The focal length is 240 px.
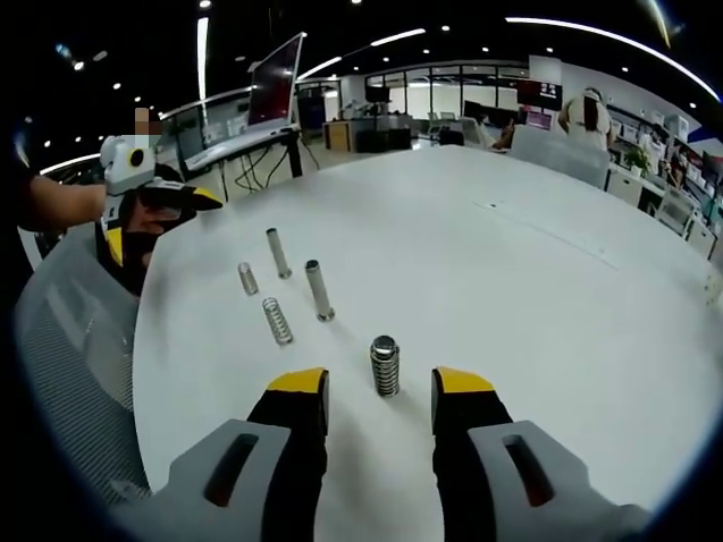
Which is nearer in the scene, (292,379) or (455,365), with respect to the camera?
(292,379)

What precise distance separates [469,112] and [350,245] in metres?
5.065

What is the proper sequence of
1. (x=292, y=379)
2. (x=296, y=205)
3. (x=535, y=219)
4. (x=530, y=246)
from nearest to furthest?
1. (x=292, y=379)
2. (x=530, y=246)
3. (x=535, y=219)
4. (x=296, y=205)

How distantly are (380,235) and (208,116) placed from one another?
5.923 metres

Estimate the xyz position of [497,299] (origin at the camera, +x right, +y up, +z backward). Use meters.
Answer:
(0.129, -0.028, -0.202)

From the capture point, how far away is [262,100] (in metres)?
0.510

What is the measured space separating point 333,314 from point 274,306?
57 millimetres

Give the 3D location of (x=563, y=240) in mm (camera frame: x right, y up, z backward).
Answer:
(306, 44, -269)

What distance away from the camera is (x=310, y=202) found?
451 mm

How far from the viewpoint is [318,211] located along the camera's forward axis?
1.339ft

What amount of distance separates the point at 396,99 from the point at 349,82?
4.301 ft

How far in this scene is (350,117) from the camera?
4.680 m

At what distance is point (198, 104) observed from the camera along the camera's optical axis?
3.434m

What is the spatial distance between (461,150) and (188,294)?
3.383 feet

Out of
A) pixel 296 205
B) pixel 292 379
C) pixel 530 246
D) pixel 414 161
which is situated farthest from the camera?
pixel 414 161

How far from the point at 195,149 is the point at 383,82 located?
486.5 cm

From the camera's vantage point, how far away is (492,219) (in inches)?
13.17

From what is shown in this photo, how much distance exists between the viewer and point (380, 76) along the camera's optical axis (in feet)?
15.476

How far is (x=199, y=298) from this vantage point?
24.7 cm

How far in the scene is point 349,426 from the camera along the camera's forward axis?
13.1cm

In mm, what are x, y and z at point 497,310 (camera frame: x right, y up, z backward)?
(124, -36, -193)

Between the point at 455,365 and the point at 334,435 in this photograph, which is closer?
the point at 334,435

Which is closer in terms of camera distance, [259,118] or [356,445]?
[356,445]
